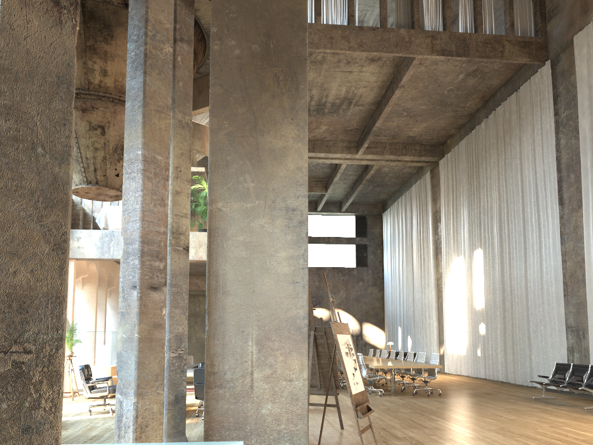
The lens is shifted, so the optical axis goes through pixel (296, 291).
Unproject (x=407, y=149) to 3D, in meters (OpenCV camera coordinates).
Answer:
(4.56, -5.81, 20.82)

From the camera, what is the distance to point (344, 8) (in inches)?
536

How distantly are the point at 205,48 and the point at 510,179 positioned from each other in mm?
10380

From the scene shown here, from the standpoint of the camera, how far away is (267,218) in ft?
18.2

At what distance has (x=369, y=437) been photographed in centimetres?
700

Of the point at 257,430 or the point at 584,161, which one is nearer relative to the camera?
the point at 257,430

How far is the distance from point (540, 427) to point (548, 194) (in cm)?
776

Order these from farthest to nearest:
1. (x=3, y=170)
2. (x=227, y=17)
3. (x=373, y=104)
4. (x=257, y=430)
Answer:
(x=373, y=104) > (x=227, y=17) > (x=257, y=430) > (x=3, y=170)

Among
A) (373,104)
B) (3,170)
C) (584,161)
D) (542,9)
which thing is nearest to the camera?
(3,170)

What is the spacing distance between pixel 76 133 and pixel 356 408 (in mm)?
5715

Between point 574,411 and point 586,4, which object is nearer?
point 574,411

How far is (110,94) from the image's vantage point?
740 cm

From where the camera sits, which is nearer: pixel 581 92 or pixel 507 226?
pixel 581 92

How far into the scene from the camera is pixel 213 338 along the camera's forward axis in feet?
17.6

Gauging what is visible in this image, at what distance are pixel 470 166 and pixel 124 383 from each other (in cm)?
1637

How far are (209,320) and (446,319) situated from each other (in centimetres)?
1616

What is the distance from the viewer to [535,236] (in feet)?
45.7

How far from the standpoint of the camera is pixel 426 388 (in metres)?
12.5

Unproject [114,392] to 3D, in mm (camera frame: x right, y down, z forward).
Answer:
(-3286, 1825, 9182)

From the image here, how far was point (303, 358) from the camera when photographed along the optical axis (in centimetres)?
544

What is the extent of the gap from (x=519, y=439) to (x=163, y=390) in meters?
4.89

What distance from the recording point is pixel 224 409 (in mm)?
5308

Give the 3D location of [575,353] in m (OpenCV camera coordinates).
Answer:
(6.83, 1.51, 12.47)
